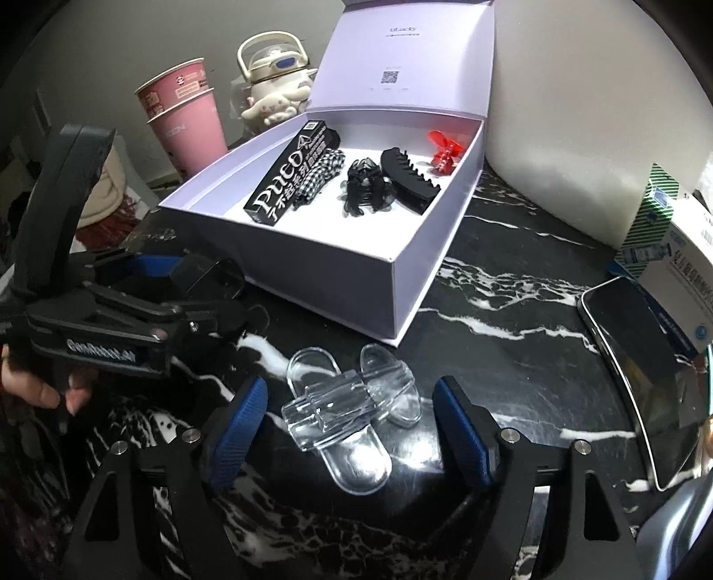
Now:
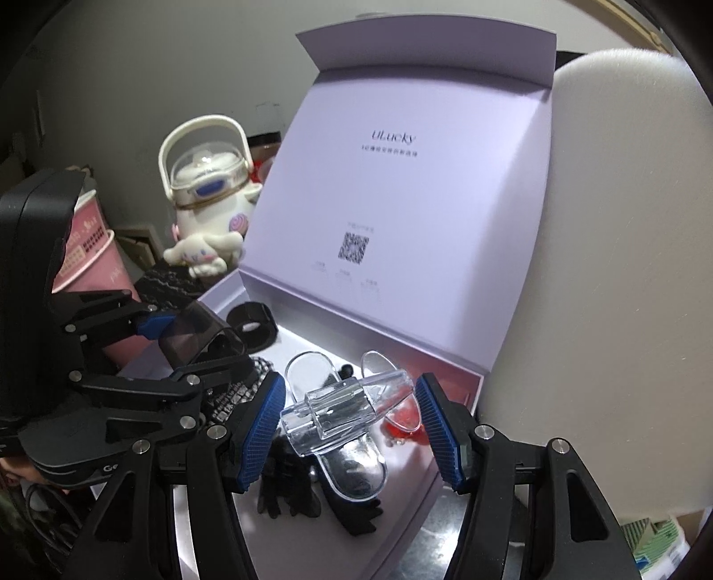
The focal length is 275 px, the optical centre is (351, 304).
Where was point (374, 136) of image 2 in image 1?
[391, 30]
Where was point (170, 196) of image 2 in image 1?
[248, 76]
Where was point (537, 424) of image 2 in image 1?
[526, 135]
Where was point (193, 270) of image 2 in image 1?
[268, 119]
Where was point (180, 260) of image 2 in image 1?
[258, 114]
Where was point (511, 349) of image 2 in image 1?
[495, 107]
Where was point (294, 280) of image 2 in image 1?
[352, 101]
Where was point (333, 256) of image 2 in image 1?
[377, 83]
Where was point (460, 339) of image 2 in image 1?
[463, 104]
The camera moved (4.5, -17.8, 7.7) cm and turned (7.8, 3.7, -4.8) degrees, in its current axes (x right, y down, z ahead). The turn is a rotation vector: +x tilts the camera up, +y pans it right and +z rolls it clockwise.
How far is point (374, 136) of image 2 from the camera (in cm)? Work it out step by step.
In image 1: (391, 30)
Lens distortion: too large to triangulate
Depth by eye ≈ 18.1 cm
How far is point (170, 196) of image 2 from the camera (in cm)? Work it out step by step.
In image 1: (248, 76)
Lens distortion: too large to triangulate
Depth by eye ≈ 21.3 cm
